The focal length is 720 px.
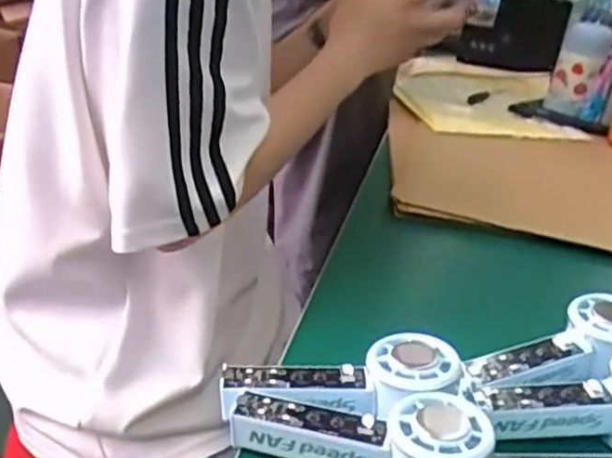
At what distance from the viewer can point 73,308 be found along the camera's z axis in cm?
66.2

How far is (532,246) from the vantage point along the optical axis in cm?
81.1

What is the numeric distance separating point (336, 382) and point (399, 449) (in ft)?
0.23

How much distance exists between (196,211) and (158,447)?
0.26 m

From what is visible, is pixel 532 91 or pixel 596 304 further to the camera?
pixel 532 91

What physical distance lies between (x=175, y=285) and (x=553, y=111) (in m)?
0.81

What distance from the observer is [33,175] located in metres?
0.64

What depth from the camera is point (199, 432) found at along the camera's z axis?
2.286ft

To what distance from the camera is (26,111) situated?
593mm

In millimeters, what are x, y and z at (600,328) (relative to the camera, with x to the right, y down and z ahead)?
(215, 74, 541)

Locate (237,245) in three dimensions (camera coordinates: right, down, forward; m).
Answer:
(-0.068, 0.017, 0.712)

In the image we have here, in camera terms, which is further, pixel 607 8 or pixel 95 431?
pixel 607 8

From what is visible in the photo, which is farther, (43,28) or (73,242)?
(73,242)

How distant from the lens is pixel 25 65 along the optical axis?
56.0cm

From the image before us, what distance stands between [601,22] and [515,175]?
409 mm

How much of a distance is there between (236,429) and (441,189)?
684 millimetres

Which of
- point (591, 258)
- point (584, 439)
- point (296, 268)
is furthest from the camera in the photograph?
point (296, 268)

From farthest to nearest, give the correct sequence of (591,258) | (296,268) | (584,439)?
1. (296,268)
2. (591,258)
3. (584,439)

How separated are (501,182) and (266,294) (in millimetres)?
382

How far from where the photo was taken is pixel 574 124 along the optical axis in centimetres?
119.7

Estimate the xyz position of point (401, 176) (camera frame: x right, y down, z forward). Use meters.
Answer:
(0.128, -0.070, 0.994)

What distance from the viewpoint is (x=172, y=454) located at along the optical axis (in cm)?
68.7

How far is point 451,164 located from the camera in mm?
1055
